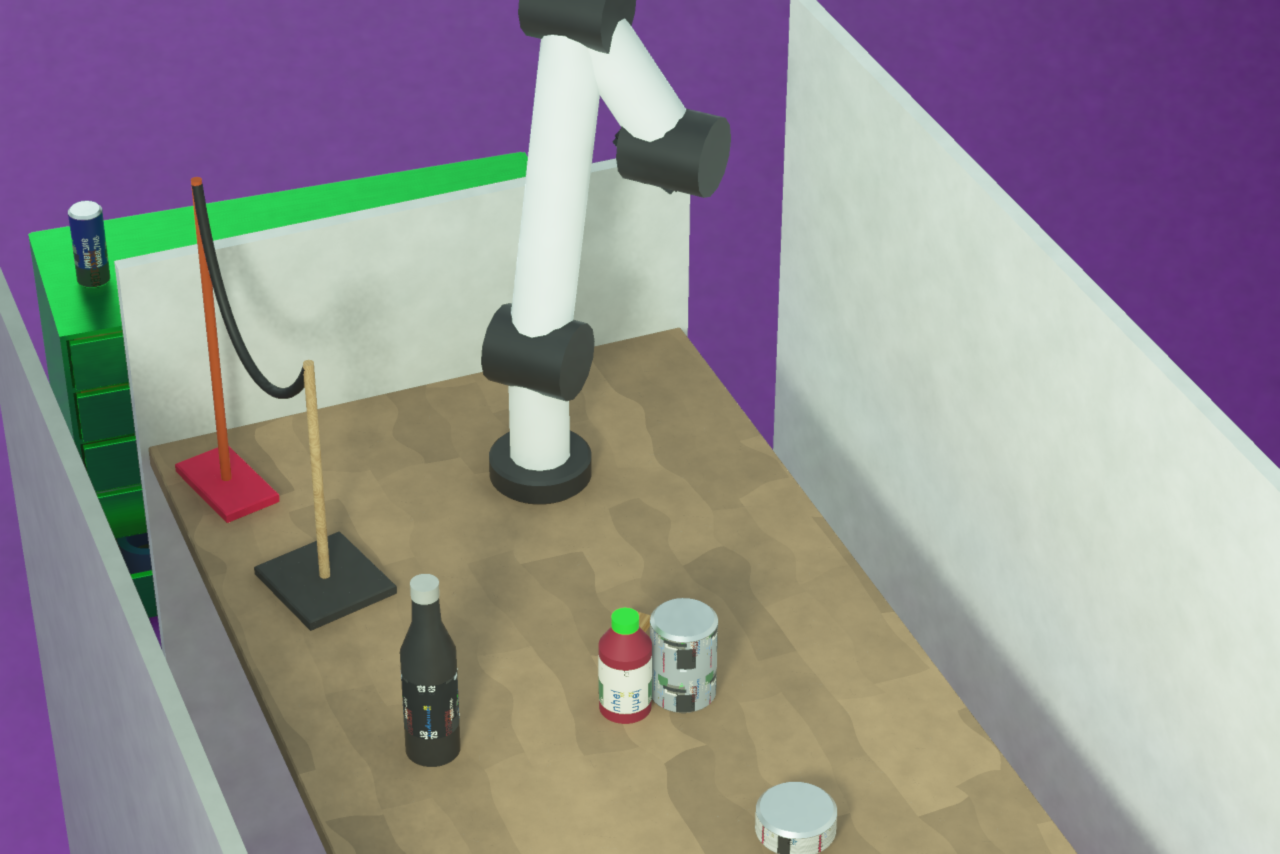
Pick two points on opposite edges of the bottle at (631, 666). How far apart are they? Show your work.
Physical size ~ 5.6 cm
Edges: (599, 666), (651, 666)
Size in the image = 651 - 599 = 52 px
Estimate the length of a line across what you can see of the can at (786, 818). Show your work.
Physical size ~ 8.3 cm
Edges: (756, 818), (836, 818)
Size in the image = 836 - 756 = 80 px
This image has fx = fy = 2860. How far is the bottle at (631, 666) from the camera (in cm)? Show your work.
Distance = focal length * physical size / size in the image = 2860 * 5.6 / 52 = 308.0 cm
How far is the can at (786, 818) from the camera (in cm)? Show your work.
Distance = focal length * physical size / size in the image = 2860 * 8.3 / 80 = 296.7 cm
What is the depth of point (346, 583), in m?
3.31
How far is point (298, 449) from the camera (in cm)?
355.3
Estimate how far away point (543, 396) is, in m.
3.40
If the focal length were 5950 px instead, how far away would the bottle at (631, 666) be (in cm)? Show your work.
Distance = focal length * physical size / size in the image = 5950 * 5.6 / 52 = 640.8 cm
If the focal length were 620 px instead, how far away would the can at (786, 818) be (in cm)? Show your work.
Distance = focal length * physical size / size in the image = 620 * 8.3 / 80 = 64.3 cm
